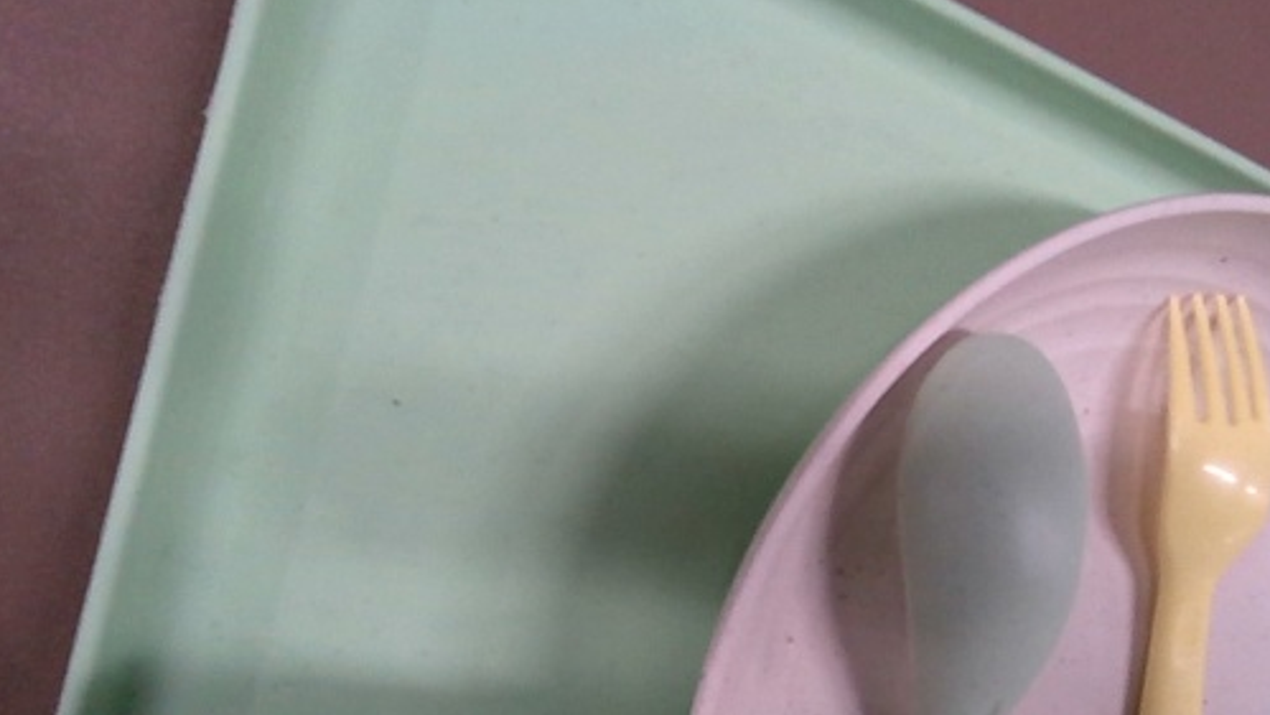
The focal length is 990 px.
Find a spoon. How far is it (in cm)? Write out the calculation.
Position in the image: (988, 499)
Edges: (910, 613), (1065, 618)
Size in the image = √((1065 − 910)² + (618 − 613)²) = 155 px
Real size ≈ 2.5 cm
Depth = focal length × real size / size in the image = 990 × 2.5 / 155 = 16.0 cm
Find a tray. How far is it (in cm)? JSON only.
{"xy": [586, 169], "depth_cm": 16.3}
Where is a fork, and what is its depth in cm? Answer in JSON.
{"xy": [1220, 421], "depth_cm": 18.2}
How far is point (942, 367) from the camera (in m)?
0.157
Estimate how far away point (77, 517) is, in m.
0.146
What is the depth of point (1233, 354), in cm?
18.1
